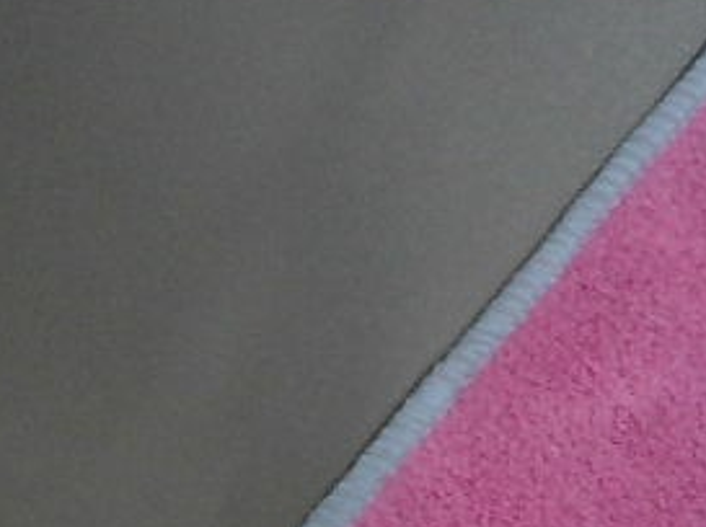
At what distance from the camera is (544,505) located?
20.6 cm

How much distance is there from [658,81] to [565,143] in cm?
2.2

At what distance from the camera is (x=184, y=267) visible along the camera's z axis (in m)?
0.20

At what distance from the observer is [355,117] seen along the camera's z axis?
0.20m

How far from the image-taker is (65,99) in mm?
191

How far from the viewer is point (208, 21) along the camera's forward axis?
0.20 m

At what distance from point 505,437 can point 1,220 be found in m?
0.09

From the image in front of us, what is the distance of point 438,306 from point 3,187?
7.3cm

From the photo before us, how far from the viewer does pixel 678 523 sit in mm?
213

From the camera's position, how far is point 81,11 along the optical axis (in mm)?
192

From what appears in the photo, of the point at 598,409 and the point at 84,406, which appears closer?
the point at 84,406

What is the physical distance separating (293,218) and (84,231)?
0.03 meters

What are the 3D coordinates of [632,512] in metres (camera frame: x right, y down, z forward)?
(0.050, 0.045, 0.211)

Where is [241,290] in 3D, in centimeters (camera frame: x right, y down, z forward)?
(-1.8, 0.5, 19.7)

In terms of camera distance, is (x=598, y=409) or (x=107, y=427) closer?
(x=107, y=427)

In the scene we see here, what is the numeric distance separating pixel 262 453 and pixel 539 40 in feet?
0.28

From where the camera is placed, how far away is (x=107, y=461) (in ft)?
0.62

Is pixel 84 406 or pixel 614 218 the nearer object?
pixel 84 406

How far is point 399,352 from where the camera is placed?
0.20 m

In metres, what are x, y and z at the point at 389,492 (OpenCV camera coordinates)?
(0.006, 0.039, 0.201)
